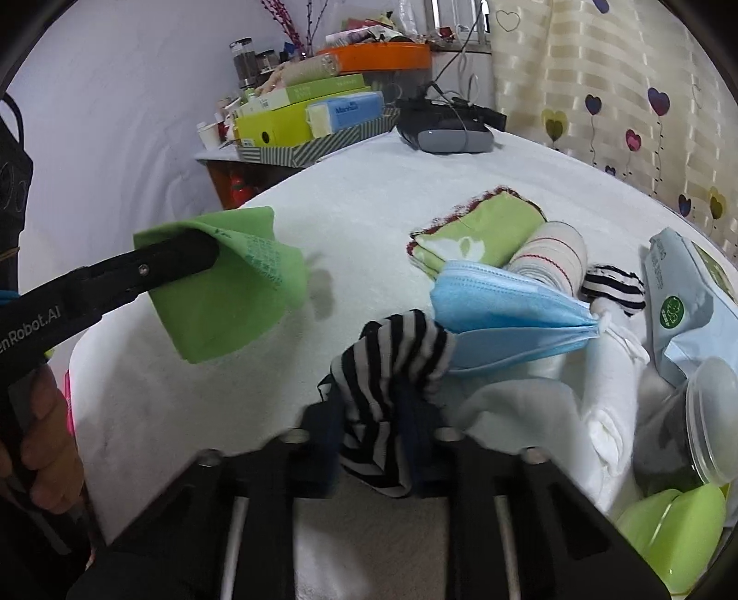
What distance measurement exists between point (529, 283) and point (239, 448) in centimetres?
16.7

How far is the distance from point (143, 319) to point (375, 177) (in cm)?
29.3

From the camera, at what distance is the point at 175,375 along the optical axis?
0.161 m

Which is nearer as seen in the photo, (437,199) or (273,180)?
(437,199)

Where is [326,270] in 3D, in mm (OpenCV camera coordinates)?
(-30, -29, 210)

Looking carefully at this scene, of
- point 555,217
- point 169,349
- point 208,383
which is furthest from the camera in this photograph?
point 555,217

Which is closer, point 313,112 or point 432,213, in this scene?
point 432,213

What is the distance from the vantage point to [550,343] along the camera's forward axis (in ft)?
0.349

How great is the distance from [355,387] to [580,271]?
0.141 meters

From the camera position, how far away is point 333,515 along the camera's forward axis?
103 millimetres

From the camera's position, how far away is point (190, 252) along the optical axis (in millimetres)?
107

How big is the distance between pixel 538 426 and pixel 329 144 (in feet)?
1.582

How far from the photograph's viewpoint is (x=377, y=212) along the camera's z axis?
257 millimetres

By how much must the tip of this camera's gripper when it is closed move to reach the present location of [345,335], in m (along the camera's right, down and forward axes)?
(-0.014, -0.021, 0.040)

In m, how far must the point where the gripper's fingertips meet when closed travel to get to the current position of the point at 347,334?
0.047

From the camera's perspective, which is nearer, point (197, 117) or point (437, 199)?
point (437, 199)

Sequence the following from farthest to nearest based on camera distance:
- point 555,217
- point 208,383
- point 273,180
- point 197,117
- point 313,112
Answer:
1. point 273,180
2. point 197,117
3. point 313,112
4. point 555,217
5. point 208,383

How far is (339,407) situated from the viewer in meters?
0.098

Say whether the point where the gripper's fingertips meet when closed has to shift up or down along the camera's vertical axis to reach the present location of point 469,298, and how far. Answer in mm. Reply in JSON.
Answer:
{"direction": "up", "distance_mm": 42}

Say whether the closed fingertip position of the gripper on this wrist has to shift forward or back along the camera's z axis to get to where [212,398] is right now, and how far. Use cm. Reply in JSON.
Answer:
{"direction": "forward", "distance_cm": 1.9}

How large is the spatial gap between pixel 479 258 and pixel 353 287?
0.086m

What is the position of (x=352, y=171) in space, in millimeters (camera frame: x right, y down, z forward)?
(-18, -177, 333)

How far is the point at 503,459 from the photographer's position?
6.8cm

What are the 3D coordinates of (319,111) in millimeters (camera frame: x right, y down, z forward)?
(-82, -340, 399)

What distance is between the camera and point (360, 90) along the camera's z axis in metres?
0.471

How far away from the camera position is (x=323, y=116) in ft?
1.312

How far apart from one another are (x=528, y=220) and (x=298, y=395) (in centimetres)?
19.3
